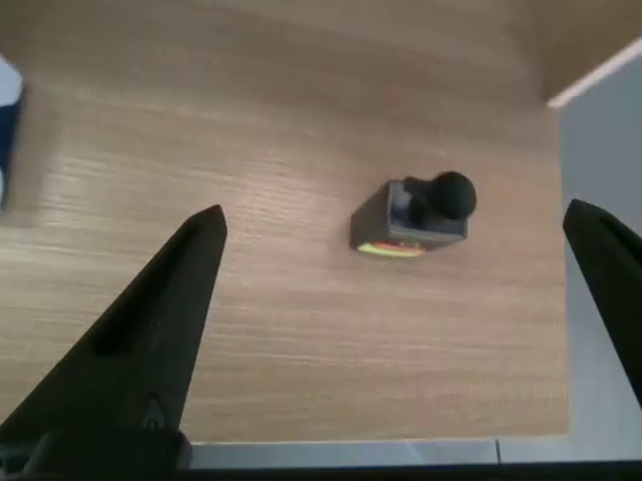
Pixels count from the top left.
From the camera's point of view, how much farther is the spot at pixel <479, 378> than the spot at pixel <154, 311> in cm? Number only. 29.1
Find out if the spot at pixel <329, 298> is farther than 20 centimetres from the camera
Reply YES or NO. YES.
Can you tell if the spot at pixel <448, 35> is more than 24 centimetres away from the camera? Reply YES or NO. YES.
